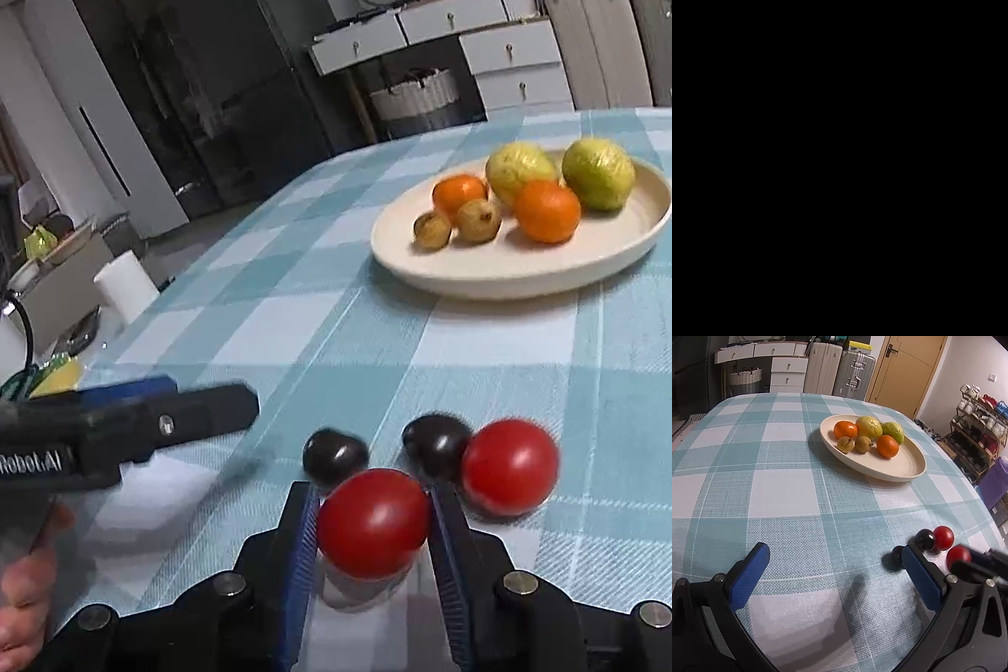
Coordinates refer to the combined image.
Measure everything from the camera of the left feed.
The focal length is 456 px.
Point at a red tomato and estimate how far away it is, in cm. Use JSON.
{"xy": [374, 522], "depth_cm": 10.9}
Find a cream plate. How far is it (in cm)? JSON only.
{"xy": [640, 240], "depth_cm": 18.0}
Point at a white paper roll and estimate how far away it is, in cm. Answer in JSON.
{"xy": [124, 283], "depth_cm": 57.7}
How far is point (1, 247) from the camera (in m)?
0.137
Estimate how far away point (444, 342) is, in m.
0.223
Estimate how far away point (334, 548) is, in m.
0.112
